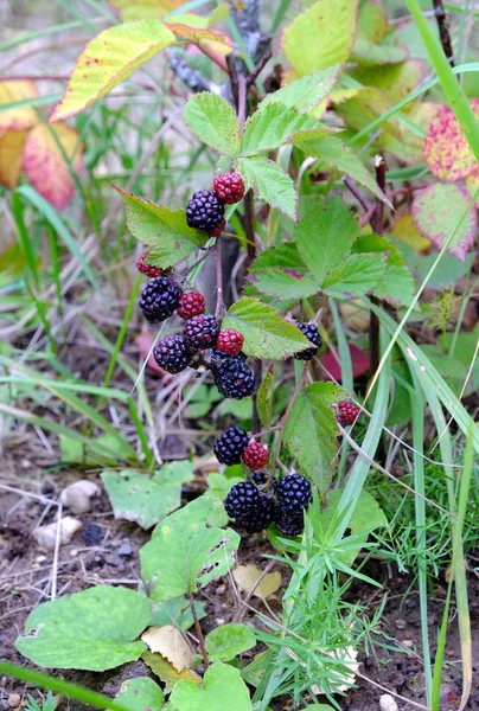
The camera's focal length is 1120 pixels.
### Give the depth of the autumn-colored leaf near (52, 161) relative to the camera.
642 mm

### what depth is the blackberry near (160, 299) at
441 mm

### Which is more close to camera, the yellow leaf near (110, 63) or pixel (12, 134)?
The yellow leaf near (110, 63)

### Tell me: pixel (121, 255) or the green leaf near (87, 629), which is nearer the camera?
The green leaf near (87, 629)

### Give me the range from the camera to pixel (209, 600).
489 mm

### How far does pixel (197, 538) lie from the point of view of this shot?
463 mm

